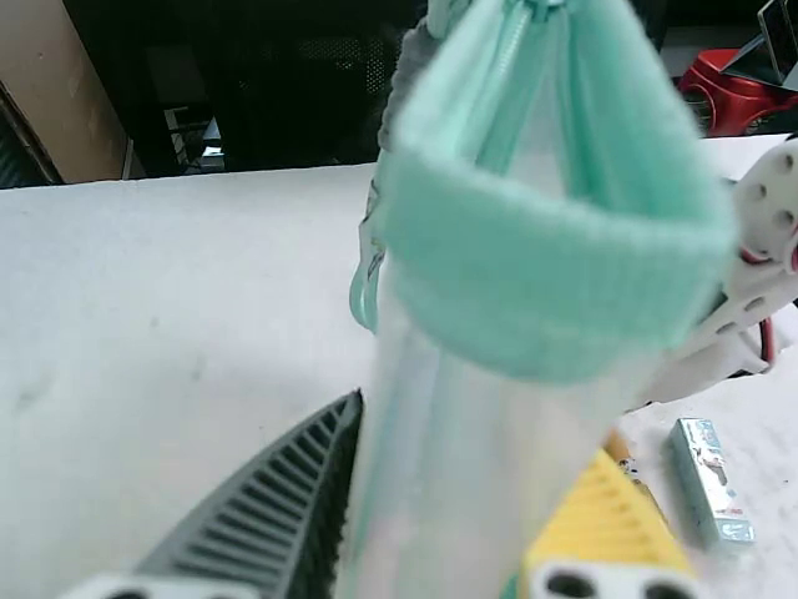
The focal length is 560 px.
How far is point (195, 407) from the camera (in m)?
0.284
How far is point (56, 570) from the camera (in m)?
0.225
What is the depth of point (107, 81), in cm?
126.4
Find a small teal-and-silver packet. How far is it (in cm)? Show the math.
Position in the image: (711, 482)
Opposite edges: (682, 418), (731, 542)
Span in the image = √((731 - 682)² + (542 - 418)²) = 133 px
Real span ≈ 5.7 cm
Depth = focal length · real span / span in the image = 560 · 5.7 / 133 = 24.0 cm
